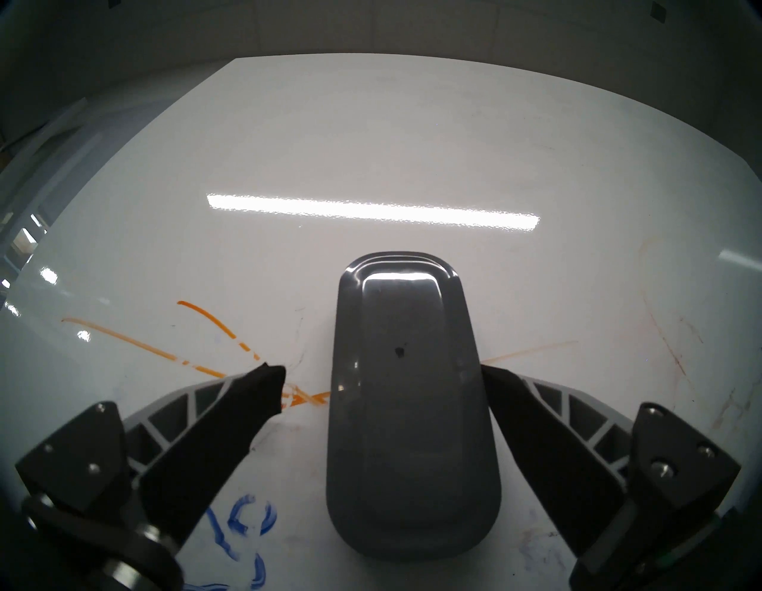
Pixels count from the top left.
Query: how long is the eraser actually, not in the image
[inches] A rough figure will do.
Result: I'd say 4 inches.
